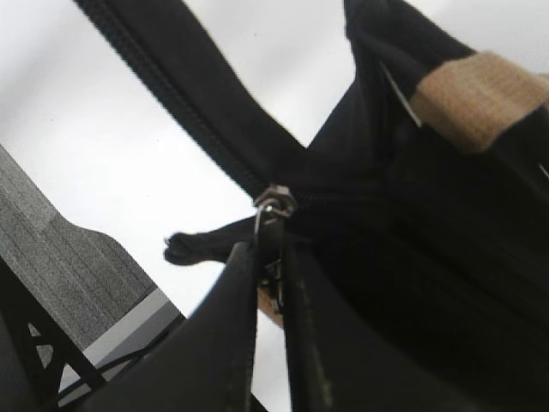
Give an estimate of the distance between pixel (x=208, y=342) and pixel (x=406, y=49). Use cm. Leave out the unit.
=> 11.0
Depth of pixel (x=490, y=124) from the viewer? Use cm. Leave out the unit.
=> 12.4
what depth is pixel (x=214, y=334) at
Use cm. Leave out the unit.
=> 7.5
